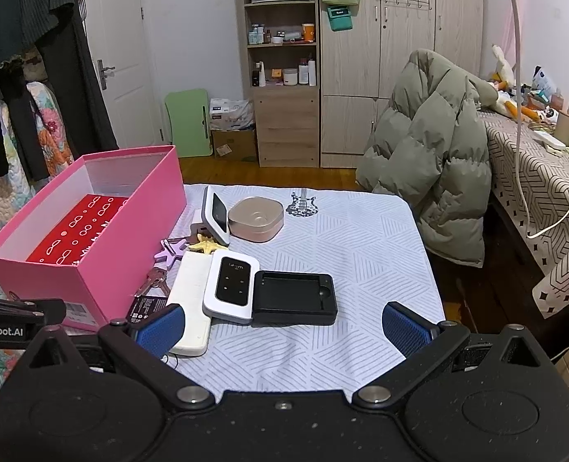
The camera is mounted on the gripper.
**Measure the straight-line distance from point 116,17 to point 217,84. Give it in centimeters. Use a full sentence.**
Point 217,84 lies at a distance from point 116,17 of about 98.4 centimeters.

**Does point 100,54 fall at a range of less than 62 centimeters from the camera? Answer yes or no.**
no

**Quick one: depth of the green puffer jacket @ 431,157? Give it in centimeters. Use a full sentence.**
In this image, the depth of the green puffer jacket @ 431,157 is roughly 82.1 centimeters.

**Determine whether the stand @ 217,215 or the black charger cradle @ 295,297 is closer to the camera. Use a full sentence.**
Looking at the stand @ 217,215 and the black charger cradle @ 295,297, the camera sits closer to the black charger cradle.

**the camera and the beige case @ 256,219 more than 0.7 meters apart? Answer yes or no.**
no

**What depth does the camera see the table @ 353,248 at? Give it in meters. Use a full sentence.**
The table @ 353,248 has a depth from the camera of 0.414 meters.

